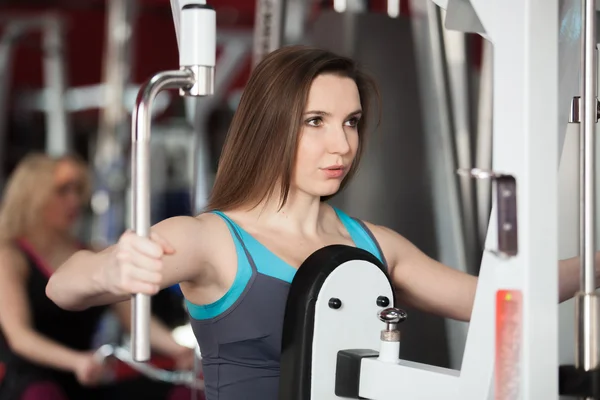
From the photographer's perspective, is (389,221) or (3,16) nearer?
(389,221)

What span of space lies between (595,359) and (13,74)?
660 cm

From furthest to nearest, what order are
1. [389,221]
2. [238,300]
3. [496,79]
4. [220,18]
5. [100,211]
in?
[220,18]
[100,211]
[389,221]
[238,300]
[496,79]

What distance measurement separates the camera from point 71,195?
340cm

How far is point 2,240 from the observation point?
3119 mm

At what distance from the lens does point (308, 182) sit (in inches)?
65.1

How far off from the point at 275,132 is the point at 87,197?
2.17 m

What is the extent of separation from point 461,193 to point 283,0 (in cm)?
85

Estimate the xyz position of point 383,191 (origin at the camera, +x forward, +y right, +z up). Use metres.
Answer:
(2.44, 0.22, 0.02)

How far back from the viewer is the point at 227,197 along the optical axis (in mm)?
1677

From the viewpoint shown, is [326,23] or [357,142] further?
[326,23]

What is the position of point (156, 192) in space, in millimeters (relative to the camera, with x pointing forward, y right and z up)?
(5727, -896, 47)

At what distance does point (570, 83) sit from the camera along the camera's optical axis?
144 cm

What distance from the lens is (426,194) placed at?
2.55 m

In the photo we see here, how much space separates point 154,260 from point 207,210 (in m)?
0.48

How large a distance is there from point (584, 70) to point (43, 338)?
7.35 ft

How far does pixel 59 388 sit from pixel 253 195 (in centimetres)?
176

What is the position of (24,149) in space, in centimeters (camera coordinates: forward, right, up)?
(678, -204, 37)

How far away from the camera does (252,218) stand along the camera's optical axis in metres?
1.67

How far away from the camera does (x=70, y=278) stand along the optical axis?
1.44 meters

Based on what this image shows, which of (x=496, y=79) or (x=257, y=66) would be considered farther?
(x=257, y=66)

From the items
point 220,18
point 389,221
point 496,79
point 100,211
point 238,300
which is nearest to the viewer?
point 496,79

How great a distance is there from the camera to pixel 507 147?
1.26 meters
